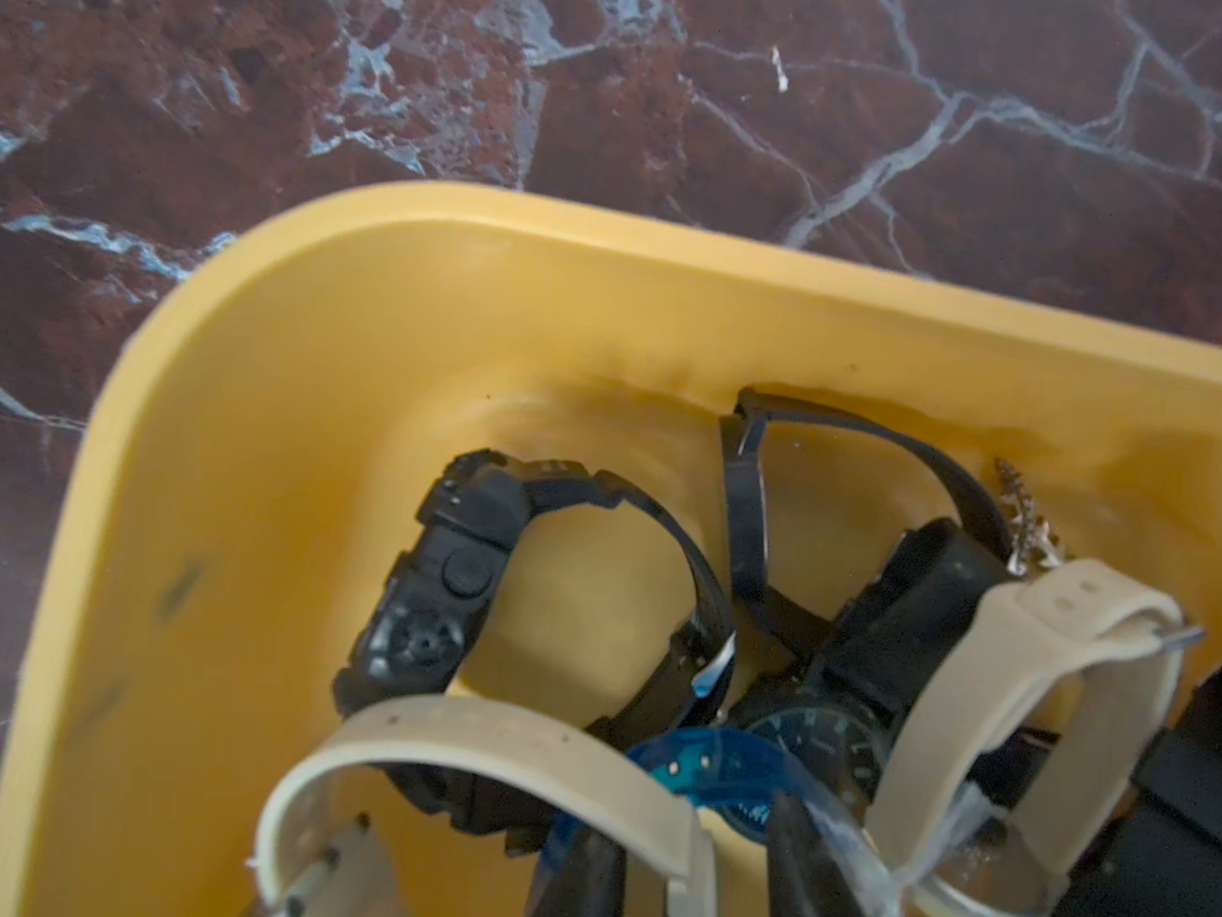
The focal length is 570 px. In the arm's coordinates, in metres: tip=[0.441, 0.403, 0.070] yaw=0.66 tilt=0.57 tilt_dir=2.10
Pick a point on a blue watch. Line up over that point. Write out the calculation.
Blue watch: at (692, 765)
Where the gripper would land: (696, 817)
Gap right in the image ≈ 0.001 m
Gap up in the image ≈ 0.003 m
Image right, in the arm's axes = (cos(yaw), sin(yaw)) = (cos(0.66), sin(0.66)) = (0.790, 0.613)
Image up, in the arm's axes = (-sin(yaw), cos(yaw)) = (-0.613, 0.790)
Move = gap right × image right + gap up × image up = 0.001 × (0.790, 0.613) + 0.003 × (-0.613, 0.790) = (-0.001, 0.003) m
New position = tip + move = (0.441, 0.403) + (-0.001, 0.003) = (0.440, 0.406) m
Length of the move = √((-0.001)² + 0.003²) = 0.003 m
Lined up before moving (within 0.02 m)? 0.003 < 0.02, so yes
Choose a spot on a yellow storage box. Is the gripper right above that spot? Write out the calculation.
Yellow storage box: at (257, 425)
Where the gripper would land: (696, 817)
Gap right in the image ≈ -0.075 m
Gap up in the image ≈ 0.061 m
Image right, in the arm's axes = (cos(yaw), sin(yaw)) = (cos(0.66), sin(0.66)) = (0.790, 0.613)
Image up, in the arm's axes = (-sin(yaw), cos(yaw)) = (-0.613, 0.790)
Move = gap right × image right + gap up × image up = -0.075 × (0.790, 0.613) + 0.061 × (-0.613, 0.790) = (-0.097, 0.002) m
New position = tip + move = (0.441, 0.403) + (-0.097, 0.002) = (0.344, 0.405) m
Length of the move = √((-0.097)² + 0.002²) = 0.097 m
Lined up (within 0.02 m)? 0.097 ≥ 0.02, so no
